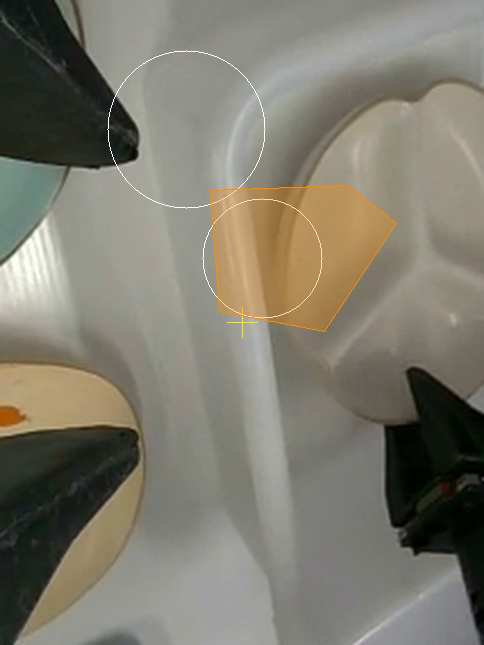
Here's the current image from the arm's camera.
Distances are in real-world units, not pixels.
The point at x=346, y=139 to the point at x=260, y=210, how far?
roughly 6.4 centimeters
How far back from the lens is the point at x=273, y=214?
roughly 53.1 centimeters
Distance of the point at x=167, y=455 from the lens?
roughly 57.2 centimeters
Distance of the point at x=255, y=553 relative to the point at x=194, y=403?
roughly 10.7 centimeters
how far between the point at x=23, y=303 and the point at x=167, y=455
roughly 15.9 centimeters
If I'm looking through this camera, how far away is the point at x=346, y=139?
roughly 50.8 centimeters
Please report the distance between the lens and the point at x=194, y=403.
roughly 56.3 centimeters
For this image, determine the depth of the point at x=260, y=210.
roughly 52.5 centimeters
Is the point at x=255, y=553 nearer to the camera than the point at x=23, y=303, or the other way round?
the point at x=23, y=303
